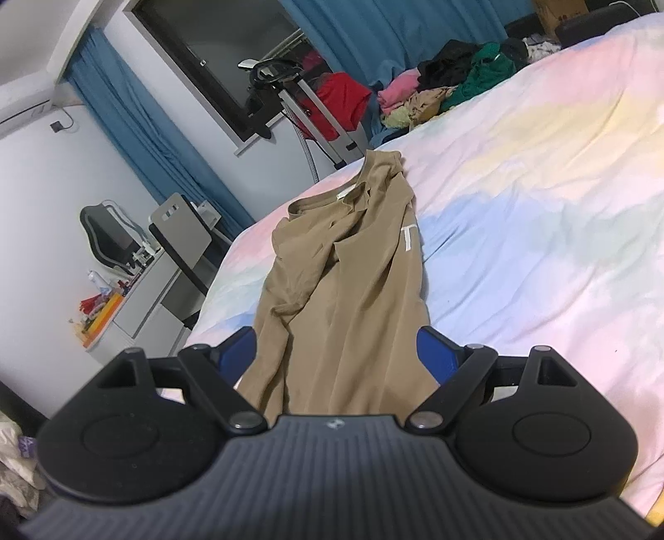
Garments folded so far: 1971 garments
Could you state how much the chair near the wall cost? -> The price of the chair cannot be determined from the photo.
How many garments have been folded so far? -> 1971 garments.
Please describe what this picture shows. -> A tan garment lies on a bed with pastel-coloured bedding in front of a black gripper, with a pile of clothes, blue curtains, a chair and a white desk in the background.
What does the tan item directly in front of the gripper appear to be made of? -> It appears to be made of fabric.
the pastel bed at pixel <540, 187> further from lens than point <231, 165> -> no
